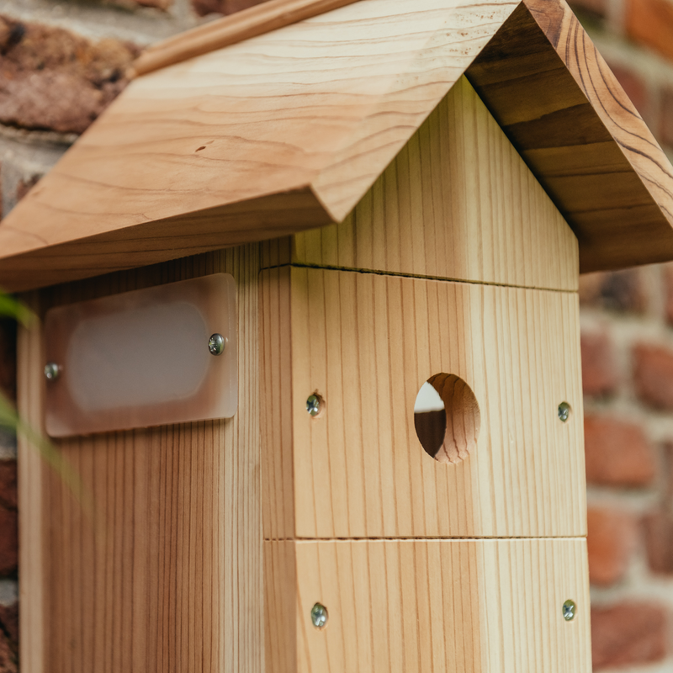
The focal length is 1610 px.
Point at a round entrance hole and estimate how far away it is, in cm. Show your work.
Location: (447, 418)
Edge pixels: (442, 373), (453, 463)
Size in the image = sqrt((453 - 442)^2 + (463 - 373)^2) = 91 px
Actual size: about 3.6 cm
Depth = focal length * actual size / size in the image = 1610 * 3.6 / 91 = 63.7 cm
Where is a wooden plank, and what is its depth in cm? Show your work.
Location: (383, 389)
Edge pixels: (267, 384), (582, 434)
Size in the image = sqrt((582 - 267)^2 + (434 - 384)^2) = 319 px
Actual size: about 12.1 cm
Depth = focal length * actual size / size in the image = 1610 * 12.1 / 319 = 61.1 cm
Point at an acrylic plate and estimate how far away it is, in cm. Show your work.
Location: (142, 357)
Edge pixels: (46, 388), (235, 329)
Size in the image = sqrt((235 - 46)^2 + (388 - 329)^2) = 198 px
Actual size: about 7.8 cm
Depth = focal length * actual size / size in the image = 1610 * 7.8 / 198 = 63.4 cm
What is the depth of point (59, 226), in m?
0.618
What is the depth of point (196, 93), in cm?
64.8
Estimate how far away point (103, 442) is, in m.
0.655
